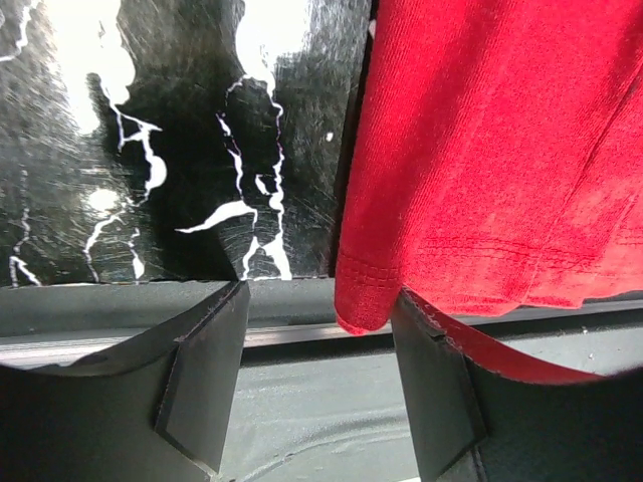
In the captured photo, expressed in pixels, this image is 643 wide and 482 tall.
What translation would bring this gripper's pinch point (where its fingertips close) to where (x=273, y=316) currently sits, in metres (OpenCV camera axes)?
(-0.017, 0.008, 0.000)

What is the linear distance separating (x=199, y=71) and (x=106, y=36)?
2.1 cm

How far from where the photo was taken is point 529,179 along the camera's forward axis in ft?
0.468

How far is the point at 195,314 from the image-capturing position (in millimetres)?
107

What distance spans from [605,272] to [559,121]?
82 mm

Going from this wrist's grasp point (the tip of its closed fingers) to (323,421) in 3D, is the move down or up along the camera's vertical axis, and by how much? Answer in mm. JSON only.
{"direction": "down", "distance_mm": 66}

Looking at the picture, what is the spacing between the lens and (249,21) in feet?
0.307

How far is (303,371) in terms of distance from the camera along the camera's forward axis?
0.548ft

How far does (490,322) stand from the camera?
0.644 ft

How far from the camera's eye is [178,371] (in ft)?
0.262

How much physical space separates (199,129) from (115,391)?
0.233 feet

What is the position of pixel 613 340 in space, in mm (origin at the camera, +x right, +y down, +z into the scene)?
(171, 57, 228)

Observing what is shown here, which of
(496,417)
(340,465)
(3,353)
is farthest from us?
(340,465)

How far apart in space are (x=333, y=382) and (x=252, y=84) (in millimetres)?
129

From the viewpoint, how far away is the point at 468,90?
111 mm

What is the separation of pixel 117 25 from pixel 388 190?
82 mm

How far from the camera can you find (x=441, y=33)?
0.344ft

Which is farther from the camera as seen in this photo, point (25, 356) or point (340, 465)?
point (340, 465)

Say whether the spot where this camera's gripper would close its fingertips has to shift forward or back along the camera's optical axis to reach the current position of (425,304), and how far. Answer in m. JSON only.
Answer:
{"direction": "back", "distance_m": 0.028}

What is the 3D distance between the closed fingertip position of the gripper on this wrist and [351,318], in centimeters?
1.6

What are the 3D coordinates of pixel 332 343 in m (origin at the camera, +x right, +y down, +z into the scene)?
(0.004, 0.042, 0.167)

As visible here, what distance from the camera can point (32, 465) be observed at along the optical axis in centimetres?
4.5

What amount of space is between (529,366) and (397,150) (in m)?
0.069

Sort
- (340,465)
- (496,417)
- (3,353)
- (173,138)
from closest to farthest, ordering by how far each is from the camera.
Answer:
1. (496,417)
2. (173,138)
3. (3,353)
4. (340,465)

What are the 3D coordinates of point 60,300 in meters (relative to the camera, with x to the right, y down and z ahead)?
(-0.085, 0.018, 0.126)

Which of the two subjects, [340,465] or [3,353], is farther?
[340,465]
